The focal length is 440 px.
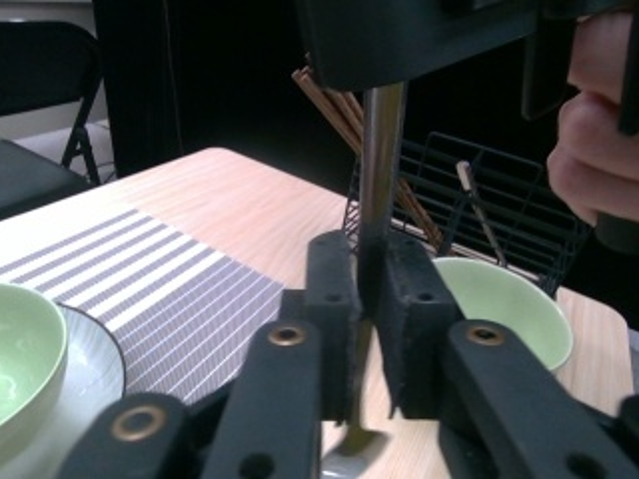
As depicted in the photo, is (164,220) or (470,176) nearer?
(470,176)

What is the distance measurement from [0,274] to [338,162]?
1.036 m

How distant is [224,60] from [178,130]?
33.3 centimetres

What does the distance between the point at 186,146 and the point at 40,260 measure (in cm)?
126.8

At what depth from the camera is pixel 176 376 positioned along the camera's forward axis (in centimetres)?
32.2

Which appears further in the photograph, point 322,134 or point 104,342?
point 322,134

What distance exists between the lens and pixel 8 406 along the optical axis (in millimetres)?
265

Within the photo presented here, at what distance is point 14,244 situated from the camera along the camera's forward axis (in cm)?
41.2

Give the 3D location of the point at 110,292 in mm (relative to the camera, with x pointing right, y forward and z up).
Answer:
(-184, 381, -47)

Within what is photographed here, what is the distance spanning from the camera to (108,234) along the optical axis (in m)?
0.451

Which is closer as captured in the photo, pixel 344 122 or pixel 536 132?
pixel 344 122

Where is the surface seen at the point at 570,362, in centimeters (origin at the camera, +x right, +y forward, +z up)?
(23.8, 40.9, -11.7)

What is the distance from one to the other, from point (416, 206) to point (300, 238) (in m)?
0.146

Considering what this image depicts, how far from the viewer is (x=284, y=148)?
4.571 ft

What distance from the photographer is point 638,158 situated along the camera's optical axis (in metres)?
0.123

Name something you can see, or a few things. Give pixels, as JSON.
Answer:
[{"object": "thin metal utensil handle", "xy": [380, 168]}]

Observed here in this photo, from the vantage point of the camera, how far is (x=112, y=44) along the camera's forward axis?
129.0 cm

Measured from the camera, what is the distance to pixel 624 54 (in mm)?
113
